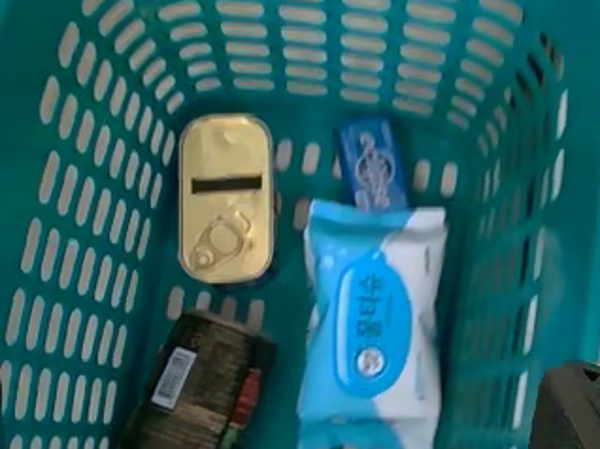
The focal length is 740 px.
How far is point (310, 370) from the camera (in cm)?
42.7
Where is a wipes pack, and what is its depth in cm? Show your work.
Pixel: (368, 387)
Endpoints: (311, 328), (434, 333)
Size in pixels = √((434 − 311)² + (333 − 328)²) = 123 px
Physical size ≈ 7.0 cm
Distance = focal length × physical size ÷ size in pixels = 740 × 7.0 ÷ 123 = 42.1 cm
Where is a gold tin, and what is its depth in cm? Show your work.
Pixel: (227, 180)
Endpoints: (227, 116), (227, 282)
Size in pixels = 282 − 116 = 166 px
Physical size ≈ 10.1 cm
Distance = focal length × physical size ÷ size in pixels = 740 × 10.1 ÷ 166 = 45.0 cm
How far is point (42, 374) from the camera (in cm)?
36.6
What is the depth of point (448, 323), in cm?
45.2
